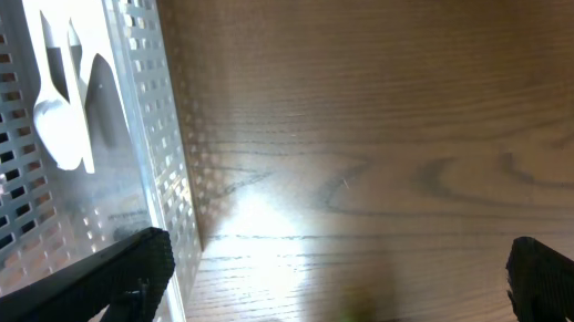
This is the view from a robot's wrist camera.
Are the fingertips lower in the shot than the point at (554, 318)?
No.
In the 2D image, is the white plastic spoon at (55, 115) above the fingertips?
Yes.
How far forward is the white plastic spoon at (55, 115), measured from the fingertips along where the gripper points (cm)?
That'd be 17.3 cm.
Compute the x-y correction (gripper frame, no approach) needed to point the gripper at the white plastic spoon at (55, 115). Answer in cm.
It's 21.1 cm left and 3.0 cm down.
